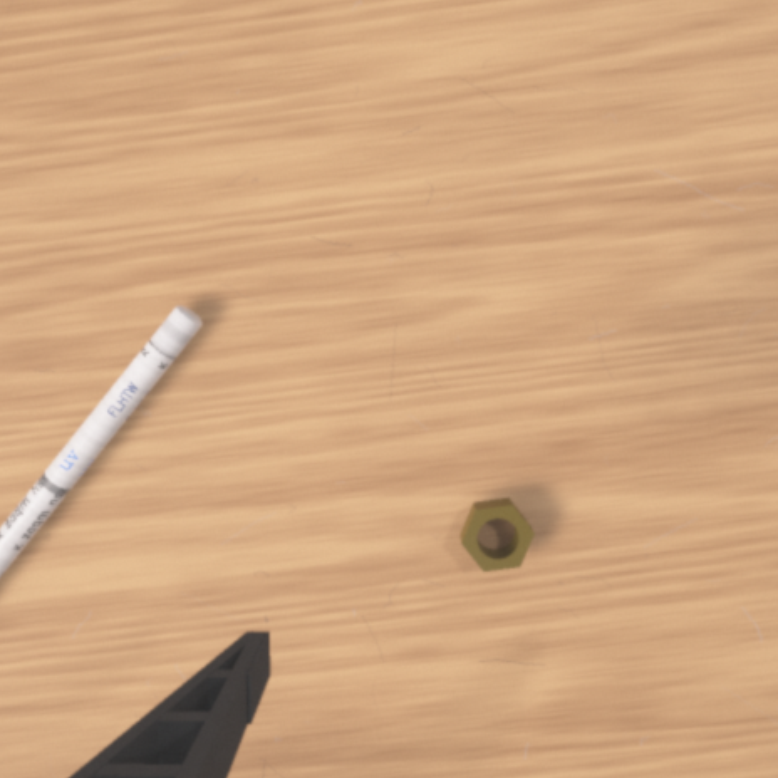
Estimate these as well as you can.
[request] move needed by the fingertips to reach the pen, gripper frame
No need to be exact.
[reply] Left: 5 inches, up: 1 inch, forward: 3 inches
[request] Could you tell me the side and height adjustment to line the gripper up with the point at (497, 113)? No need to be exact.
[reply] Left: 0 inches, up: 5 inches
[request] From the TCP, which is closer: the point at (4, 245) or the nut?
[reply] The nut
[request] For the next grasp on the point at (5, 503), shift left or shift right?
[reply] Left
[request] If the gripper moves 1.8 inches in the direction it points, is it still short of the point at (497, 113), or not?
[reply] Yes
